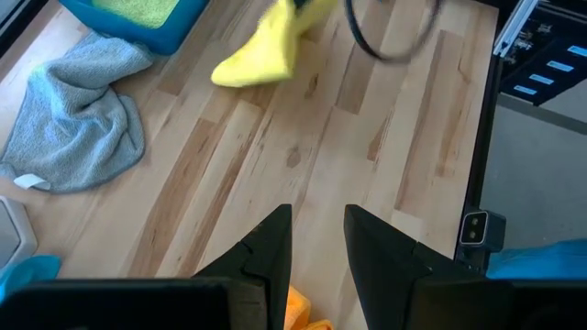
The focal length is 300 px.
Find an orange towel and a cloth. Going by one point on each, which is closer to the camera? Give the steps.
Orange towel: pixel (298, 302), depth ≈ 31.6 cm
Cloth: pixel (76, 140), depth ≈ 39.8 cm
Depths: 31.6 < 39.8
Closer: orange towel
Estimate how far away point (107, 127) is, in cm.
40.1
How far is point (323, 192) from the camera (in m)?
0.41
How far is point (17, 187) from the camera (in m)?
0.39
